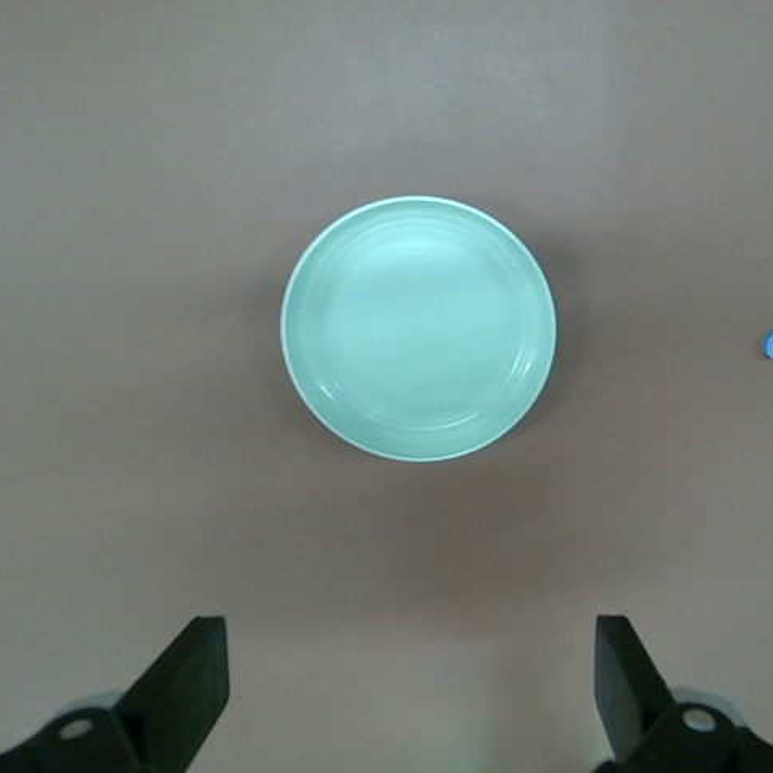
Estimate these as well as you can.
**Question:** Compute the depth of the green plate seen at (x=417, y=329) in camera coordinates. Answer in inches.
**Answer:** 18.7 inches

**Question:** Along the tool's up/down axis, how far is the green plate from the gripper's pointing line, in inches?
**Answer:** Up by 3.3 inches

